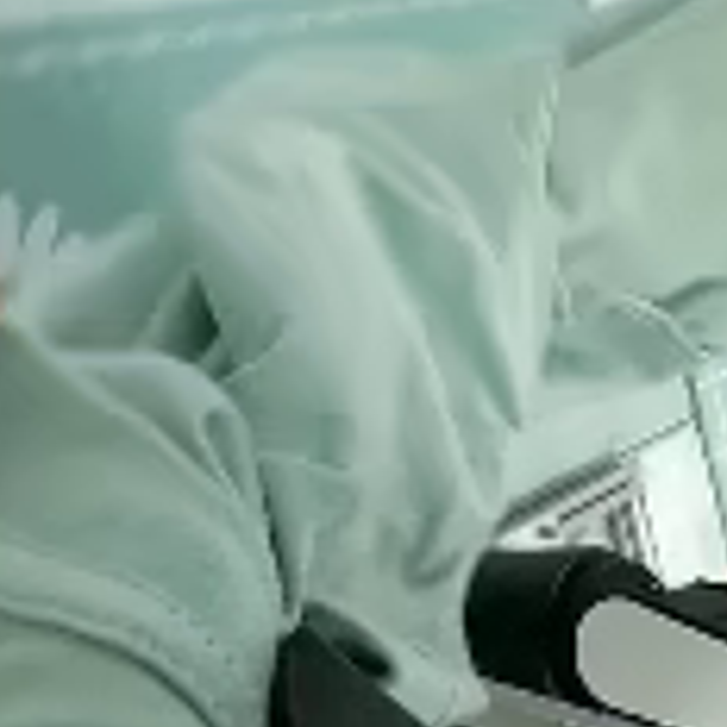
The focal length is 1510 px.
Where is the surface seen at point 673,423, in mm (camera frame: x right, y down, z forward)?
(197, 38, 976)

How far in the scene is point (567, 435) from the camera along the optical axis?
89.7cm

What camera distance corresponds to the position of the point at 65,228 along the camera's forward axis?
0.672 metres

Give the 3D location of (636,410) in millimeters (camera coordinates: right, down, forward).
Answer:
(169, 30, 949)

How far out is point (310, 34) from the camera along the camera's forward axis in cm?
80.2

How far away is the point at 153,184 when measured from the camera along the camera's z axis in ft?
2.338

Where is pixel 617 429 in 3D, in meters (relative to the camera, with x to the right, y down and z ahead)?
(0.155, 0.041, 0.933)

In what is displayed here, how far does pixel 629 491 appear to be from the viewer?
924 mm

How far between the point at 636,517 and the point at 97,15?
44.4cm

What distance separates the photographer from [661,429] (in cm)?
96.5

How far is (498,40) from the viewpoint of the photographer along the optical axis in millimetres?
912

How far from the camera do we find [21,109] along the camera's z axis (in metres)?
0.668

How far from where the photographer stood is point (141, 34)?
0.722 meters
